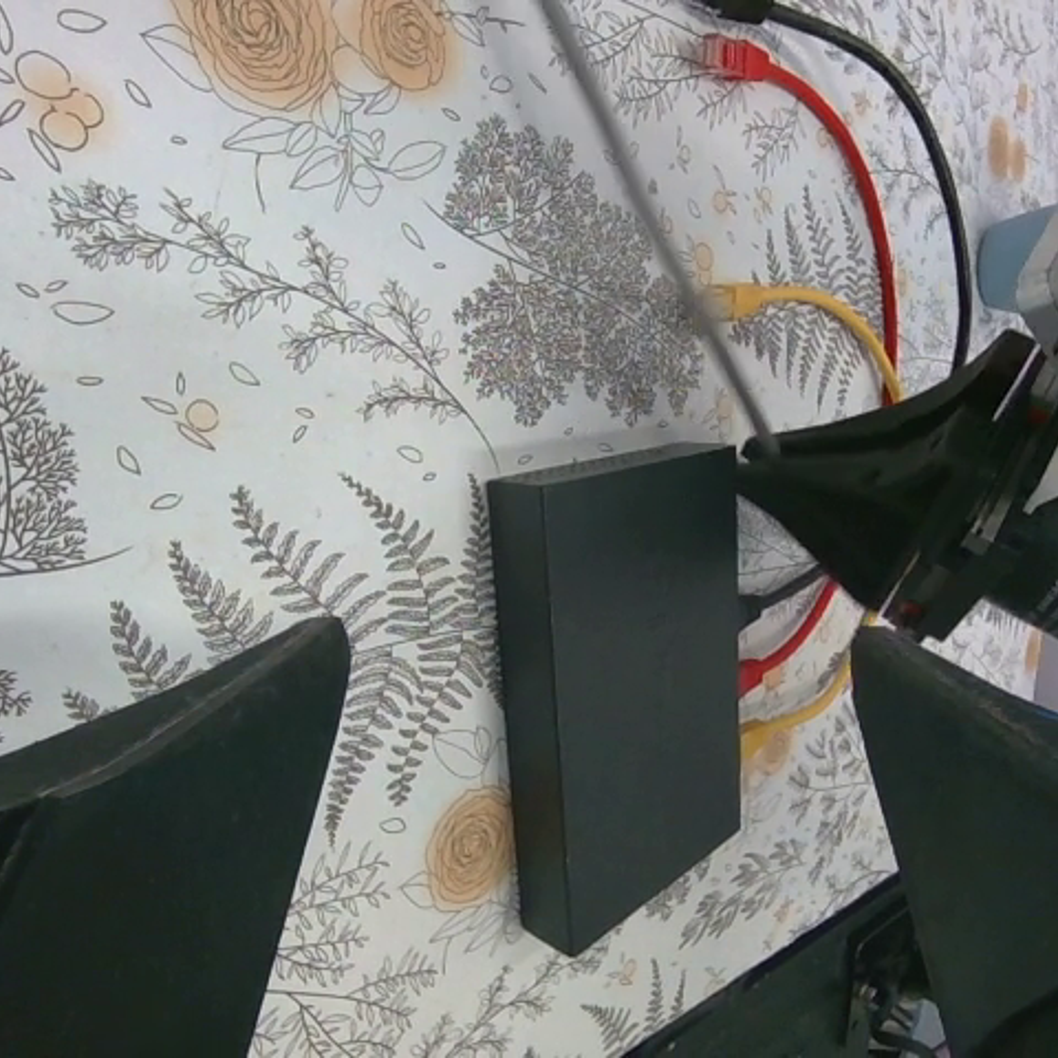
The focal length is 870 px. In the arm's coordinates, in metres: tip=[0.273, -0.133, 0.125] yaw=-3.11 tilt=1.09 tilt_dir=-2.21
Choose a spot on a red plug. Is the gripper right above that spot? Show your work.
Red plug: at (732, 56)
Going straight down, the gripper lands at: (277, 576)
Offset right in the picture ≈ 0.183 m
Offset up in the picture ≈ 0.180 m
Picture right, in the arm's axes = (cos(yaw), sin(yaw)) = (cos(-3.11), sin(-3.11)) = (-1.000, -0.032)
Picture up, in the arm's axes = (-sin(yaw), cos(yaw)) = (0.032, -1.000)
Move = offset right · picture right + offset up · picture up = 0.183 · (-1.000, -0.032) + 0.180 · (0.032, -1.000) = (-0.177, -0.186) m
New position = tip + move = (0.273, -0.133) + (-0.177, -0.186) = (0.096, -0.319) m
Length of the move = √((-0.177)² + (-0.186)²) = 0.257 m
Lined up (within 0.02 m)? 0.257 ≥ 0.02, so no
